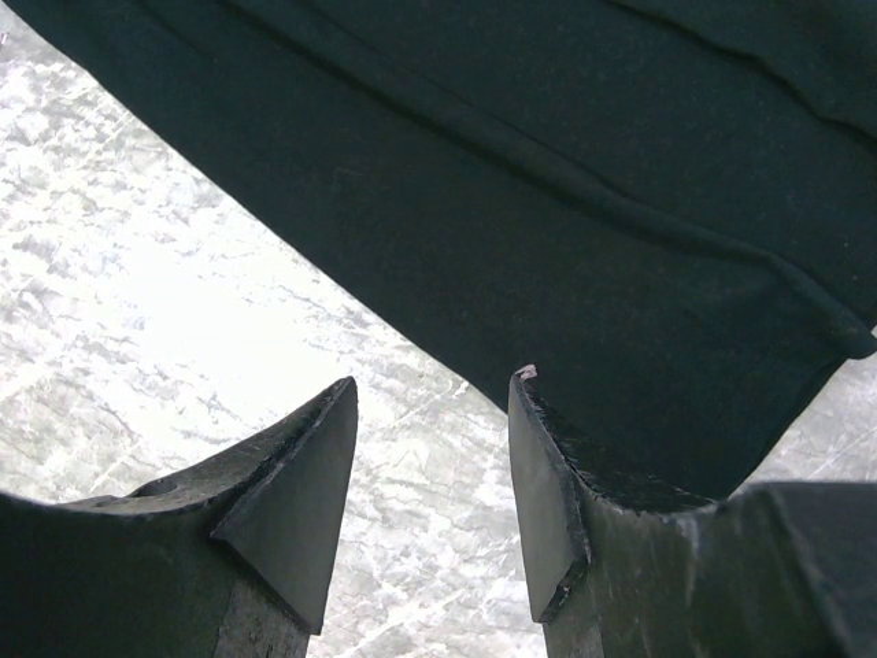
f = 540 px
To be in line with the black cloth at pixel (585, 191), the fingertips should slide 69mm to the right.
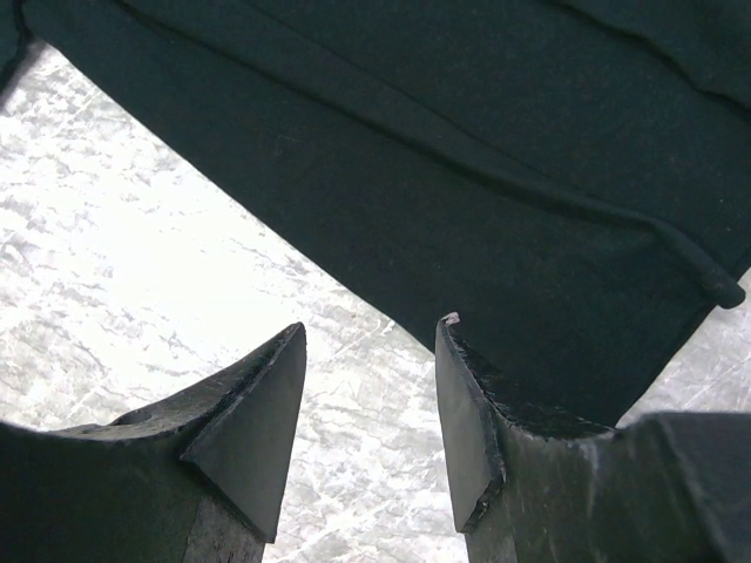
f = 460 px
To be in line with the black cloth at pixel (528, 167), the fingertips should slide 82mm to the right.
